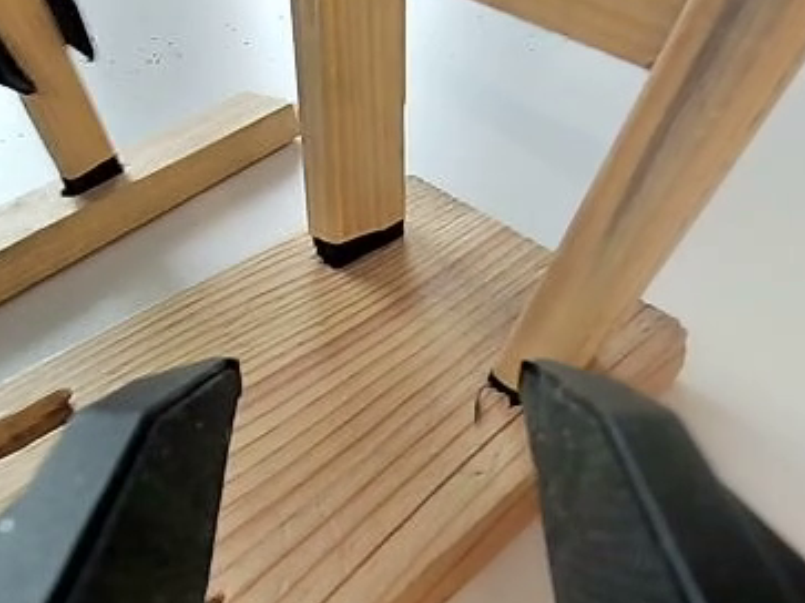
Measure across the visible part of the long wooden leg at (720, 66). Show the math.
Real span: about 2.4 cm
Edges: (670, 37), (777, 99)
Span in pixels = sqrt((777 - 670)^2 + (99 - 37)^2) = 124 px
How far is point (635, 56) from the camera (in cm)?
14.7
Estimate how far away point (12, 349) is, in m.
0.246
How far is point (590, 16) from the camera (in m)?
0.151
